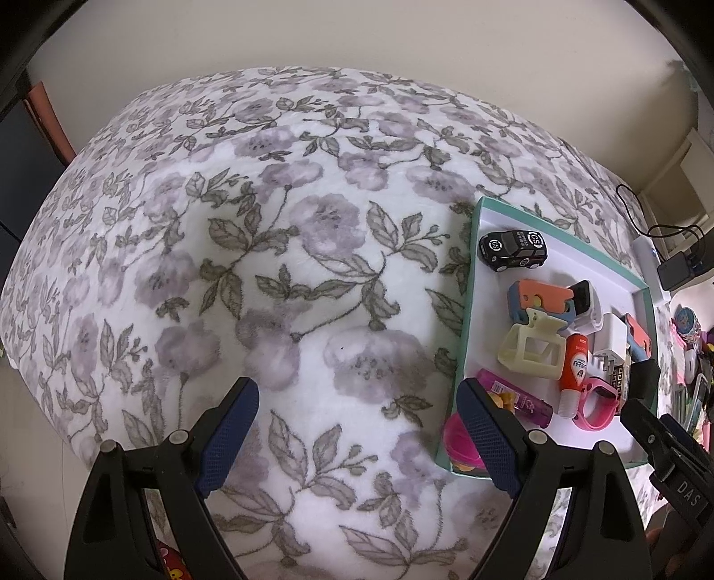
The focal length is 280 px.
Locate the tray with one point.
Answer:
[473,286]

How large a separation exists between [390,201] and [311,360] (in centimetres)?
16.5

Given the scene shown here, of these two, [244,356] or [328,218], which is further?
[328,218]

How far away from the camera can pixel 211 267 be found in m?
0.217

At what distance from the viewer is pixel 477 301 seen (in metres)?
0.215

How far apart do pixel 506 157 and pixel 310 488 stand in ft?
1.416

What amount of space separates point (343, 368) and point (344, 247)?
0.101m

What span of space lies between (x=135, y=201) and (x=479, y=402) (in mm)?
397

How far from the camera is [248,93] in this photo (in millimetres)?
336

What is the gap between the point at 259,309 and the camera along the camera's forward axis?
206 millimetres

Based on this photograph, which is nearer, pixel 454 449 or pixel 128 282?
pixel 454 449

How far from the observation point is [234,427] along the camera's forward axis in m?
0.080

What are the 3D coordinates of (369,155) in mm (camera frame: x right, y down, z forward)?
(15, -168, 273)

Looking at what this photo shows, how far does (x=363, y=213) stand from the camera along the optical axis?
0.243 meters

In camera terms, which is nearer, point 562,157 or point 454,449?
point 454,449

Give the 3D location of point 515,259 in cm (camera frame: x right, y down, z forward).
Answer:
(14.2, -4.2, 21.3)

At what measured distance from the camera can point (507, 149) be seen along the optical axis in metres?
0.303

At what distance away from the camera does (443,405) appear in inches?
7.39
